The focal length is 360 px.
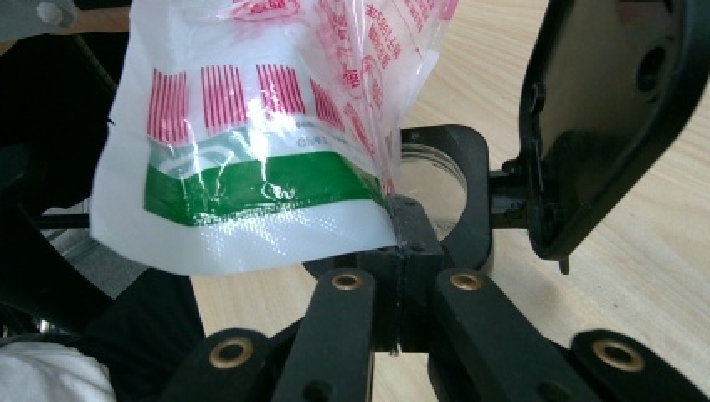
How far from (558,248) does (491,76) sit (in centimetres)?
22.7

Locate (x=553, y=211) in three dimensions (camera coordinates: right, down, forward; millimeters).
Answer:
(54, 3, 98)

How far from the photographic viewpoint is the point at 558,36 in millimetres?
110

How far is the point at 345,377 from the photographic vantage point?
0.05m

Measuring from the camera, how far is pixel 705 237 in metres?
0.17

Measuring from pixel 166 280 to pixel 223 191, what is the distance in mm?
335

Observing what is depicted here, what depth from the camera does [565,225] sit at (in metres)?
0.09

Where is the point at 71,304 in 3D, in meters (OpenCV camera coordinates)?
(-0.309, 0.111, 0.394)

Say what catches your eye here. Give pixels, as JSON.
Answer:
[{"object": "jar", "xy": [436, 178]}]

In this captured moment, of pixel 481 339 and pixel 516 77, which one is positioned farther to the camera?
pixel 516 77

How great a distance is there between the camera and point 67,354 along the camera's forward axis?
0.28m

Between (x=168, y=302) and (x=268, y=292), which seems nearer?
(x=268, y=292)

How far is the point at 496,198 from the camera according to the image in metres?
0.14

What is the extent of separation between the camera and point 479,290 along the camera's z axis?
0.228ft

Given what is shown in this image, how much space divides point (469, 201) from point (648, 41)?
0.08 metres

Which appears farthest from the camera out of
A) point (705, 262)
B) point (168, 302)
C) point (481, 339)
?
point (168, 302)

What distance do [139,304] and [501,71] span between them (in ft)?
1.29

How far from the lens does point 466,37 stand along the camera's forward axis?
0.32 metres
